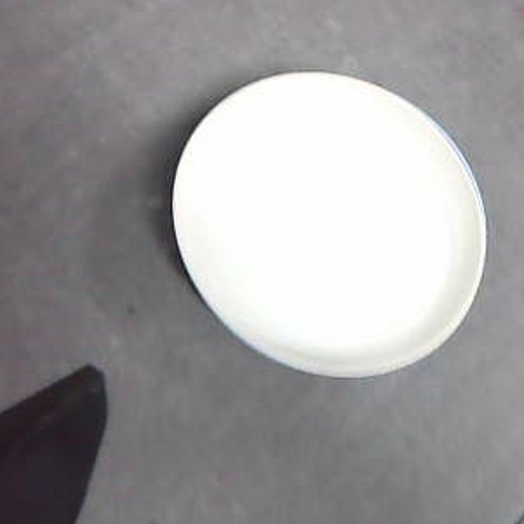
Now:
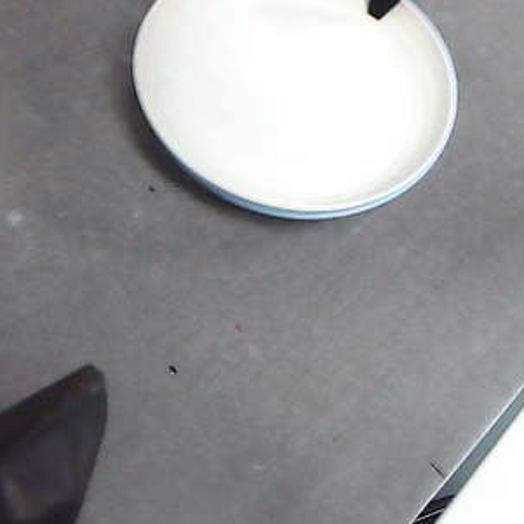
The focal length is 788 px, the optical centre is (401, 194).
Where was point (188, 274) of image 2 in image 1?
[173, 417]
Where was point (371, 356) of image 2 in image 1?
[358, 508]
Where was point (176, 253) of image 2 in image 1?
[161, 392]
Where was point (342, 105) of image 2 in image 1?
[344, 211]
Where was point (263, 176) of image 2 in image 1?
[256, 303]
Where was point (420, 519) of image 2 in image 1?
out of view
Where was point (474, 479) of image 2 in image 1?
out of view
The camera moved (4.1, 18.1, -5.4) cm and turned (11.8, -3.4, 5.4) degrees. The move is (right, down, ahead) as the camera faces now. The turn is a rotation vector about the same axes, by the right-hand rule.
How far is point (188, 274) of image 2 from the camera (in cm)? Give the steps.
Same point in image 1: (173, 417)
Lens distortion: small
With the camera's turn undone = (173, 417) rotated by (-11.8, 3.4, -5.4) degrees = (237, 621)
Disparity in y = 621 − 274 = 347 px
Pixels from centre = 621 − 194 = 427 px
Depth = (focal length × move down − pixels from centre × move ahead) ÷ disparity = (788 × 18.1 − 427 × (-5.4)) ÷ 347 = (14262.8 − (-2305.8)) ÷ 347 = 16568.6 ÷ 347 = 47.7 cm
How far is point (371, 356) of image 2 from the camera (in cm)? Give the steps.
Same point in image 1: (358, 508)
Lens distortion: small
With the camera's turn undone = (358, 508) rotated by (-11.8, 3.4, -5.4) degrees = (444, 716)
Disparity in y = 716 − 356 = 360 px
Pixels from centre = 716 − 194 = 522 px
Depth = (focal length × move down − pixels from centre × move ahead) ÷ disparity = (788 × 18.1 − 522 × (-5.4)) ÷ 360 = (14262.8 − (-2818.8)) ÷ 360 = 17081.6 ÷ 360 = 47.4 cm
